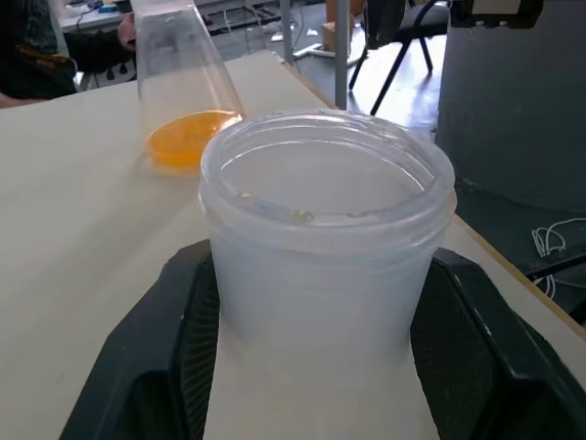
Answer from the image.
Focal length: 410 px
(1) Compare the depth of the spot at (234, 132) and the spot at (520, 334). Which is farther?
Solution: The spot at (234, 132).
(2) Quick one: depth of the spot at (475, 275)? I need it in millimetres. Roughly is fine.
Solution: 74 mm.
(3) Work out how far the spot at (475, 275) is from the spot at (520, 334). I need it in millimetres. Roughly is fine.
Solution: 14 mm.
(4) distance from camera to the spot at (333, 303)? I need it in millimetres. Roughly is fine.
Solution: 74 mm.
(5) depth of the spot at (562, 315)
I need it in millimetres. Roughly is fine.
Solution: 200 mm.
(6) Which object, the spot at (474, 326) or the spot at (148, 34), has more distance to the camera?
Solution: The spot at (148, 34).
